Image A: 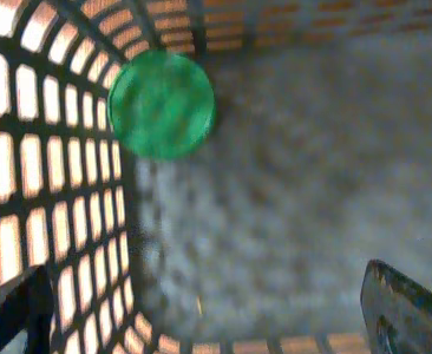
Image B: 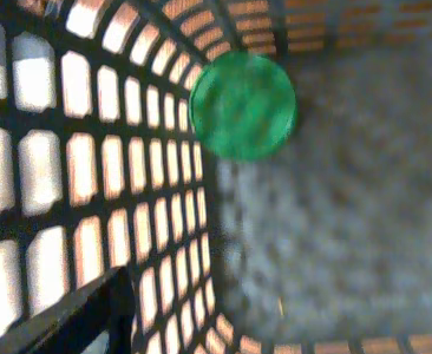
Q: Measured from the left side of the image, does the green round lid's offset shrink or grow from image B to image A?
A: Shrink
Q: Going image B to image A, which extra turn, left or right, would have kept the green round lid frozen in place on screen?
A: Left
